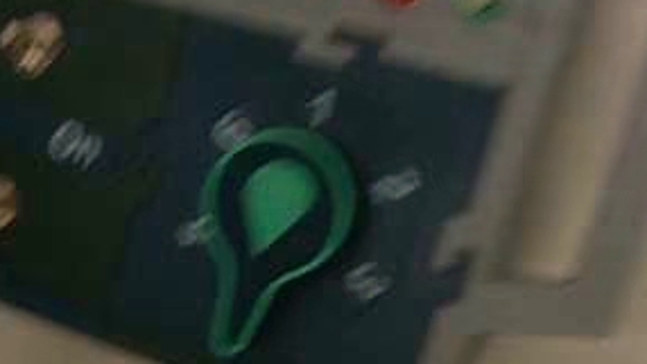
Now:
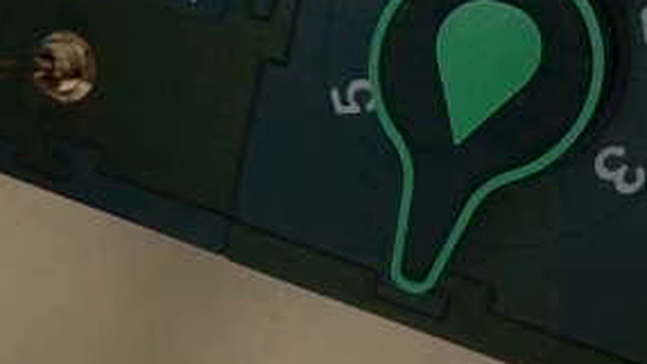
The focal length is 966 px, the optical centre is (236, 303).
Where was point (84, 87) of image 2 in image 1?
[9, 214]
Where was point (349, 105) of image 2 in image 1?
[193, 235]
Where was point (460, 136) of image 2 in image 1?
[261, 248]
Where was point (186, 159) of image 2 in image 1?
[77, 271]
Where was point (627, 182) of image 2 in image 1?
[367, 292]
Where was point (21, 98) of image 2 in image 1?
out of view
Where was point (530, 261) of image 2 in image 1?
[310, 343]
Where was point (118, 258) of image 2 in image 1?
out of view
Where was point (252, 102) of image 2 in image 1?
[126, 232]
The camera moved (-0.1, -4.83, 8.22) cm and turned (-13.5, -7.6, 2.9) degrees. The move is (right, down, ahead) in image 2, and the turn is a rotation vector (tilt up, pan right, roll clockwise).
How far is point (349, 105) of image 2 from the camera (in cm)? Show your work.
Same point in image 1: (193, 235)
Lens distortion: small
Without the rotation = (193, 235) rotated by (13.5, 7.6, -2.9) degrees = (313, -4)
Shift in y = -4 - 105 = -109 px
Pixels from centre = -4 - 303 = -307 px
Depth = (focal length · move down - pixels from centre · move ahead) / shift = (966 · (-4.83) - (-307) · 8.22) / (-109) = (-4665.78 - (-2523.54)) / (-109) = -2142.24 / (-109) = 19.7 cm
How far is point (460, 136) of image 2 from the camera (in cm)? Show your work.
Same point in image 1: (261, 248)
Lens distortion: small
Without the rotation = (261, 248) rotated by (13.5, 7.6, -2.9) degrees = (386, 5)
Shift in y = 5 - 136 = -131 px
Pixels from centre = 5 - 303 = -298 px
Depth = (focal length · move down - pixels from centre · move ahead) / shift = (966 · (-4.83) - (-298) · 8.22) / (-131) = (-4665.78 - (-2449.56)) / (-131) = -2216.22 / (-131) = 16.9 cm
